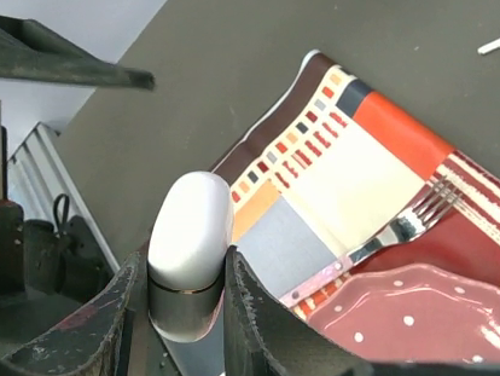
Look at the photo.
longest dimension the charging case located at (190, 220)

In the real world, the longest dimension of the charging case located at (190, 220) is about 52 mm.

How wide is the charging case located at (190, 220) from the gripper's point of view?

The span of the charging case located at (190, 220) from edge to edge is 22 mm.

